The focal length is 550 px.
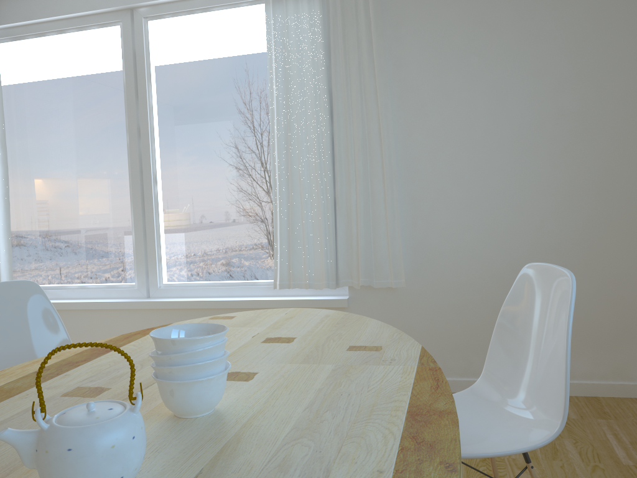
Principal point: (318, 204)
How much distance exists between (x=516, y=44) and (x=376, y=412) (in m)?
2.55

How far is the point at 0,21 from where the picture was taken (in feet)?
12.5

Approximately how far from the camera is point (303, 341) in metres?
1.57

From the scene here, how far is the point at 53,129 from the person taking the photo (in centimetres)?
384

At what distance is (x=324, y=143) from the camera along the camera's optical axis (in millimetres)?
3167

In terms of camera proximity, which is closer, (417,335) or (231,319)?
(231,319)

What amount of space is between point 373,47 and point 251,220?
129 centimetres

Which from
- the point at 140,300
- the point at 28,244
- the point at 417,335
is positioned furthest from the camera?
the point at 28,244

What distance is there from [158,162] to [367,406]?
292 cm

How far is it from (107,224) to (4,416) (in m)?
2.78

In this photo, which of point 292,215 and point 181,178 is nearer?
point 292,215

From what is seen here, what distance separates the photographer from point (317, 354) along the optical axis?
4.68 ft

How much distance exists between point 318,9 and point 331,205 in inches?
44.9

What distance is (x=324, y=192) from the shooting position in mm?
3171

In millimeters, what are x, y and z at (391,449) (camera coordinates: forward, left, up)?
(865, -115, -385)

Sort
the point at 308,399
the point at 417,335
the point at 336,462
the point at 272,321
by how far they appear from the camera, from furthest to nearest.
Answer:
1. the point at 417,335
2. the point at 272,321
3. the point at 308,399
4. the point at 336,462

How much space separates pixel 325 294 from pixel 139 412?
256cm

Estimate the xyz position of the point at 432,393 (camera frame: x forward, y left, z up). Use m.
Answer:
(1.10, -0.23, -0.38)

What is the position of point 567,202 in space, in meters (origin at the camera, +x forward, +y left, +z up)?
(2.96, -1.34, 0.01)

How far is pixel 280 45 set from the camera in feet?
10.8

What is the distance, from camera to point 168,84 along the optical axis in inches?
143

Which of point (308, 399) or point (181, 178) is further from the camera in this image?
point (181, 178)

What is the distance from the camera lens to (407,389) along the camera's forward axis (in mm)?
1126
